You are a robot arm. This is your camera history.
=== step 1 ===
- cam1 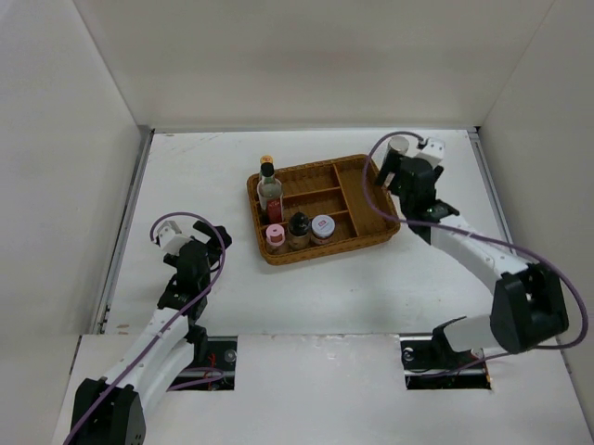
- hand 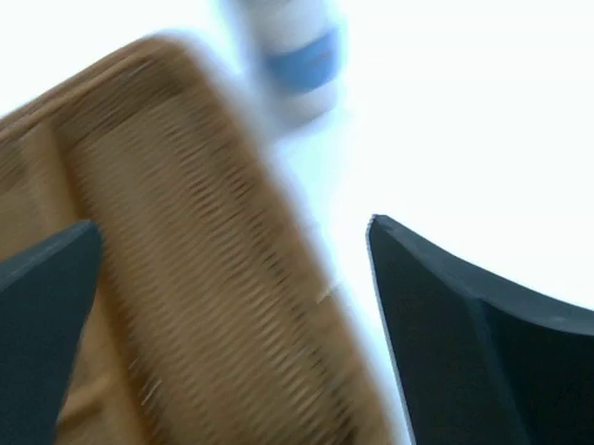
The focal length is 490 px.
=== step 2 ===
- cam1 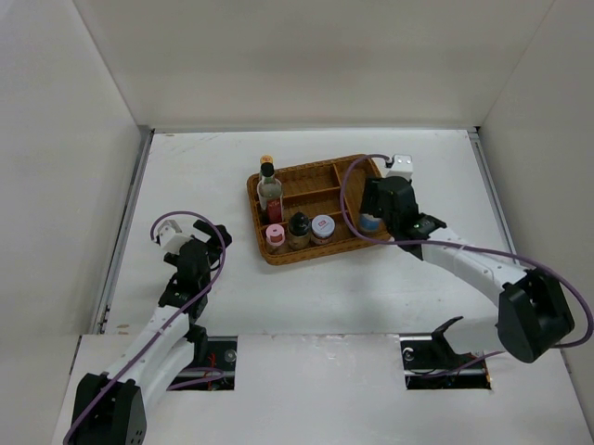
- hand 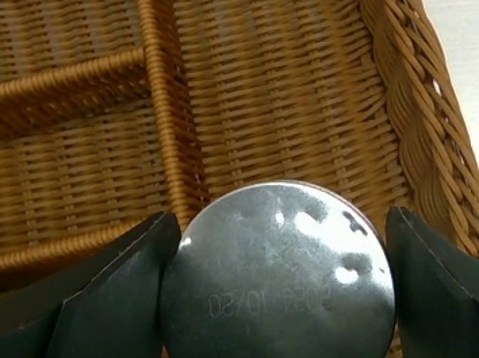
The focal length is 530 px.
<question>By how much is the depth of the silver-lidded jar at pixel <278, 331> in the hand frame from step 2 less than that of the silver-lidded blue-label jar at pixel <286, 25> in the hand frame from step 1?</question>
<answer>13.2 cm</answer>
